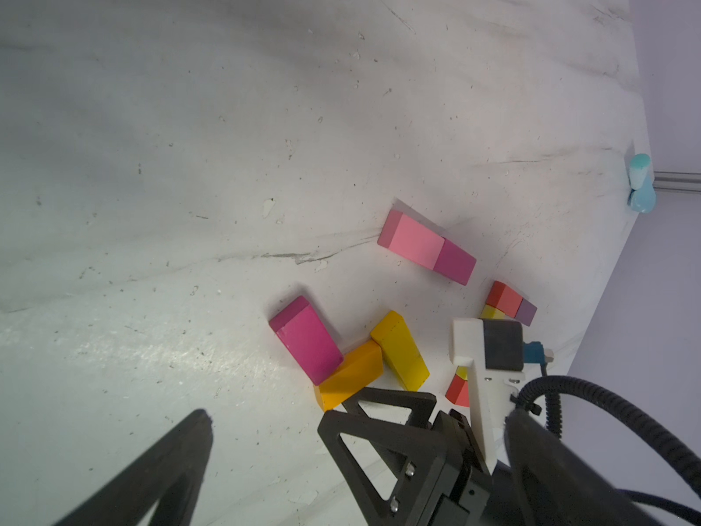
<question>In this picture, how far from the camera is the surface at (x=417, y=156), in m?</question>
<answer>Looks like 0.237 m.</answer>
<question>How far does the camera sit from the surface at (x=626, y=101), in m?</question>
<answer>Roughly 0.436 m from the viewpoint.</answer>
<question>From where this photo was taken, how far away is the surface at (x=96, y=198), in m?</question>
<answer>Looks like 0.140 m.</answer>
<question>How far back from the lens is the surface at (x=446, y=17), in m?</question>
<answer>I'd say 0.216 m.</answer>
